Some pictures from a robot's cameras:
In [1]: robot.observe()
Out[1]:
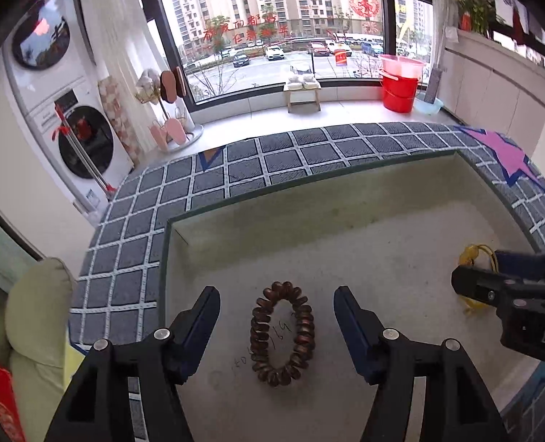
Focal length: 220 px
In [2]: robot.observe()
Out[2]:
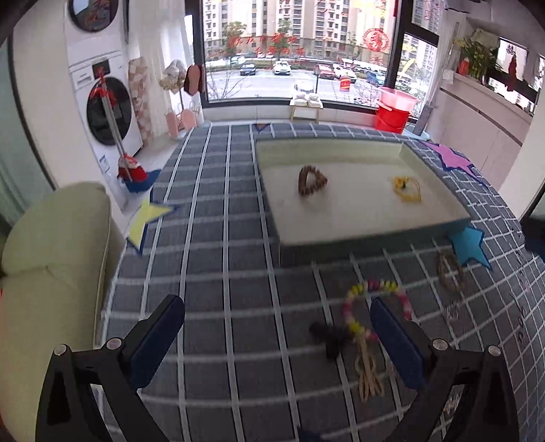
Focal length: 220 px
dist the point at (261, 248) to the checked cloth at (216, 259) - 48mm
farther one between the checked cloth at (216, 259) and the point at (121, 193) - the point at (121, 193)
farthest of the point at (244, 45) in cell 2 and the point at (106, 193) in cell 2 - the point at (244, 45) in cell 2
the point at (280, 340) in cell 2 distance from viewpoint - 162mm
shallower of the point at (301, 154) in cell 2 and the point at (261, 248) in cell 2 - the point at (261, 248) in cell 2
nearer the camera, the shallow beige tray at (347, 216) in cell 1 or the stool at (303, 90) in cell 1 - the shallow beige tray
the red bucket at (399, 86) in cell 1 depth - 1253mm
